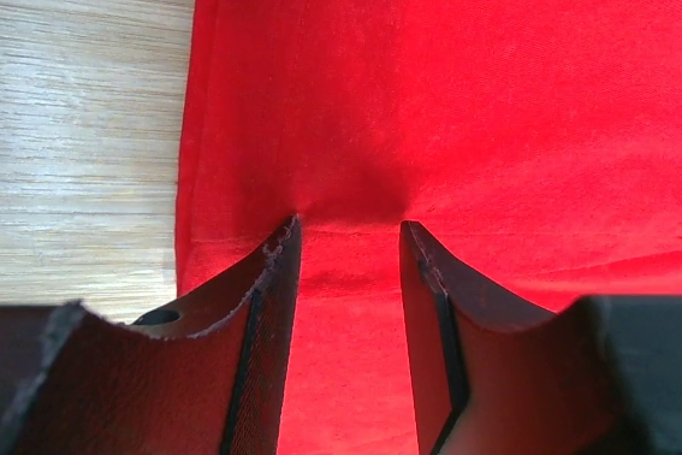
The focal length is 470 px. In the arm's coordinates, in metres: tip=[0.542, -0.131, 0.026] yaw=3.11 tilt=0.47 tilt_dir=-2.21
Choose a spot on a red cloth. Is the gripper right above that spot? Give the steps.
Red cloth: pixel (451, 60)
Going straight down, the gripper lands at: (349, 220)
Offset right in the picture: about 0.029 m
Offset up in the picture: about 0.051 m
Picture right, in the arm's axes = (cos(yaw), sin(yaw)) = (cos(3.11), sin(3.11)) = (-1.000, 0.032)
Picture up, in the arm's axes = (-sin(yaw), cos(yaw)) = (-0.032, -1.000)
Move = offset right * picture right + offset up * picture up = 0.029 * (-1.000, 0.032) + 0.051 * (-0.032, -1.000) = (-0.031, -0.050) m
Target = tip + move = (0.542, -0.131) + (-0.031, -0.050) = (0.511, -0.181) m
Distance to move = sqrt((-0.031)^2 + (-0.050)^2) = 0.059 m
Lined up (within 0.02 m)? 0.059 >= 0.02, so no
